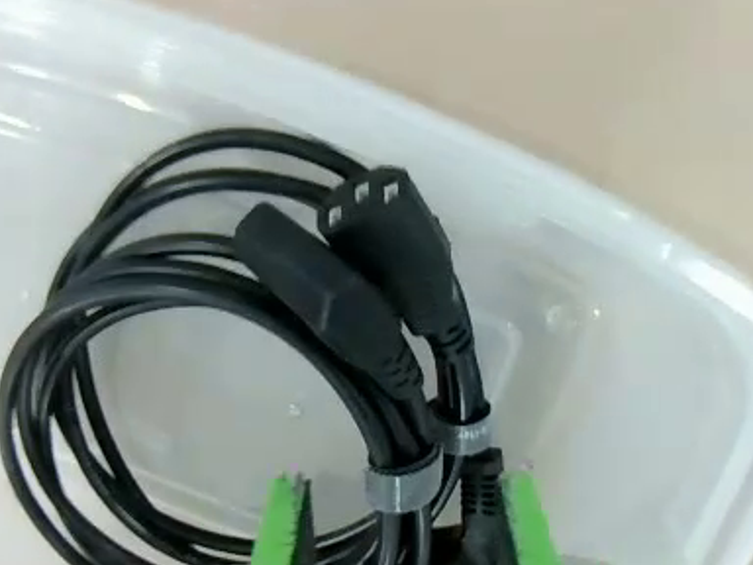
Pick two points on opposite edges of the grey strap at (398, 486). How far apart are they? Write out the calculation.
Physical span ≈ 2.2 cm
Edge pixels: (367, 497), (441, 473)
Span in the image = √((441 - 367)² + (497 - 473)²) = 78 px
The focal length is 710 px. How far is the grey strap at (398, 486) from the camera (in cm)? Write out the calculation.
Distance = focal length · physical span / span in the image = 710 · 2.2 / 78 = 20.0 cm
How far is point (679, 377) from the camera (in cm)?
25.4
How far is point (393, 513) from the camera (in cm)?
19.6
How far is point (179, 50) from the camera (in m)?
0.230
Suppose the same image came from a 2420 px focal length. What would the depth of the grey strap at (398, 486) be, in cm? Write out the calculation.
Distance = focal length · physical span / span in the image = 2420 · 2.2 / 78 = 68.3 cm
